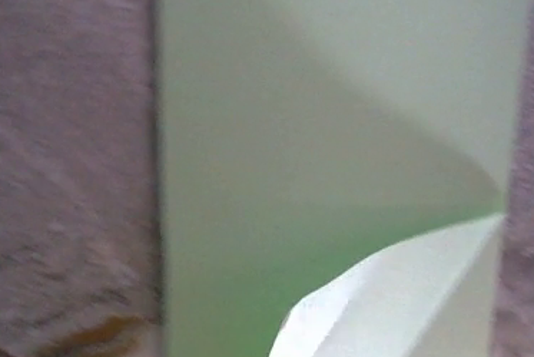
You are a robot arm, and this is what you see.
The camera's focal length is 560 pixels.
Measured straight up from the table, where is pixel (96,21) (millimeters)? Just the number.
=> 0
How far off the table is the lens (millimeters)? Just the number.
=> 94
